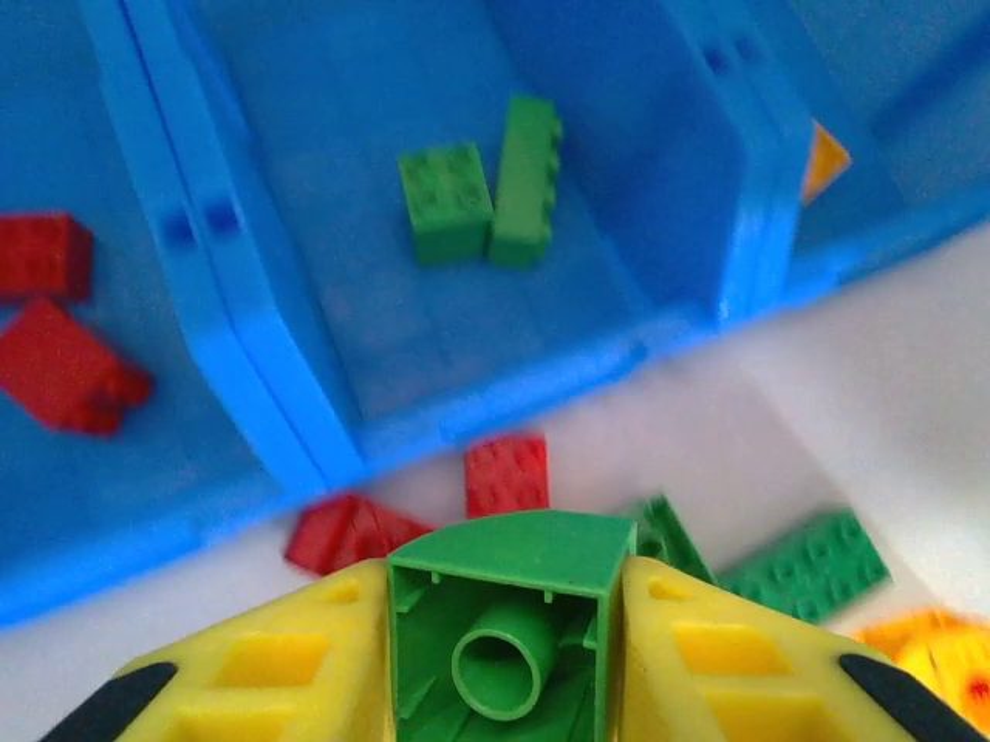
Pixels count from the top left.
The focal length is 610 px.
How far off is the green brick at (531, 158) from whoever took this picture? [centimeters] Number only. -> 24.4
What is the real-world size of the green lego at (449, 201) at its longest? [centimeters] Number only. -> 4.6
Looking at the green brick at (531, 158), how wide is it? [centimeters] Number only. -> 2.4
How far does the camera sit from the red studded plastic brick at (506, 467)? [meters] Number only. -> 0.231
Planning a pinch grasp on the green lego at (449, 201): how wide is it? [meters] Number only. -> 0.031
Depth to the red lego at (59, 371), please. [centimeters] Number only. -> 21.1
